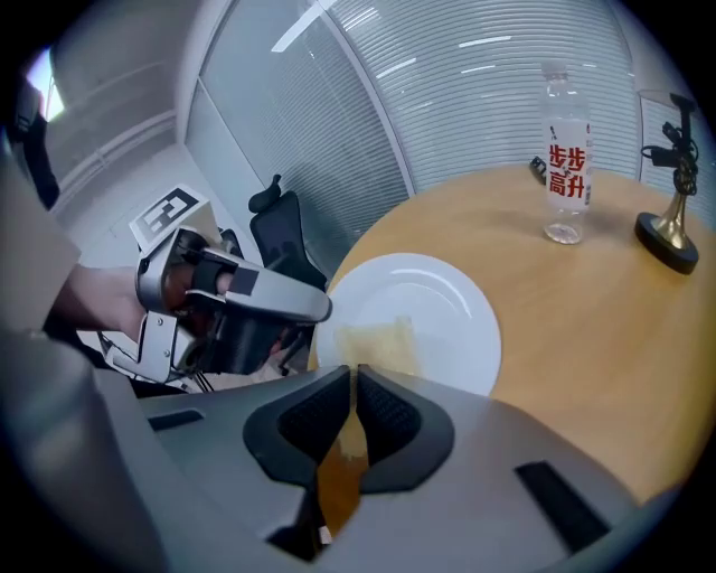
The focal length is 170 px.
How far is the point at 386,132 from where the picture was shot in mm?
584

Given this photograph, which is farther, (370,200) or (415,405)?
(370,200)

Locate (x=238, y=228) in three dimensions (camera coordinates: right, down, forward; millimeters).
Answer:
(-1685, -791, 2062)

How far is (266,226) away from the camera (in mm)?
1073

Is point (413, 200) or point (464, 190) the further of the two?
point (413, 200)

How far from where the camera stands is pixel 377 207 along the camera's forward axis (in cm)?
93.3

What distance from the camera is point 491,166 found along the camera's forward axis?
18.96 inches

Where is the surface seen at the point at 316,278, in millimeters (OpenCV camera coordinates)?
(-252, -38, 1019)

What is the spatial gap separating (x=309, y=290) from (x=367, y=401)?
0.286 feet

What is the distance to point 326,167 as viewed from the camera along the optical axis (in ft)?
2.893

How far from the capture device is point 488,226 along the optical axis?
23.9 cm

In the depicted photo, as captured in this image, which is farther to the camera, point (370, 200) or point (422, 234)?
point (370, 200)

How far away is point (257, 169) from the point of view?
112.2 centimetres

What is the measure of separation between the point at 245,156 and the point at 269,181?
333mm

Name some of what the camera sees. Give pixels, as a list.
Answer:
- clear bottle (564,156)
- yellow sponge (374,337)

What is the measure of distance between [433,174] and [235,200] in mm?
2087

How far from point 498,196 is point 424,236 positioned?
227mm

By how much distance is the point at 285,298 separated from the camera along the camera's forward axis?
11.5cm
